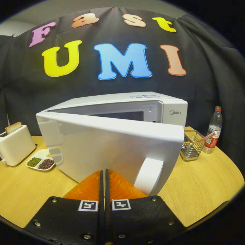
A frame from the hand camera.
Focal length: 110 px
### When you look at this picture and think about how far things are from the camera, which would you say is nearer, the white handle at (148, 175) or the white microwave at (155, 108)?
the white handle

### Is the white toaster at (14, 144) more distant from the camera than 59 centimeters? Return a boolean.
false

### Okay, the spot at (25, 129) versus the spot at (190, 164): which one's closer to the camera?
the spot at (190, 164)

### Checking: how far is the white toaster at (14, 144) from the white microwave at (155, 108)? No need to be exact.
57 centimeters

### Relative to the camera, is the spot at (41, 59) farther off than the spot at (41, 184)? Return a boolean.
true

### Say whether the spot at (175, 184) is located less than 59 centimeters from the camera that shot this. Return a boolean.
true

### Depth to the spot at (175, 169), please. No need to be exact.
31 centimeters

